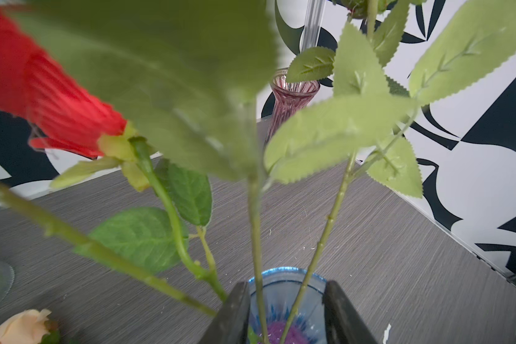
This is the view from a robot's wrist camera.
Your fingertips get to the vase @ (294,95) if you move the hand 23 mm right, 44 mm up and 324 mm forward.
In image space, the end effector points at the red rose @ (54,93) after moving up.
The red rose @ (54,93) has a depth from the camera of 80 mm.
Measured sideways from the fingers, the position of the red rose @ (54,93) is 88 mm left.
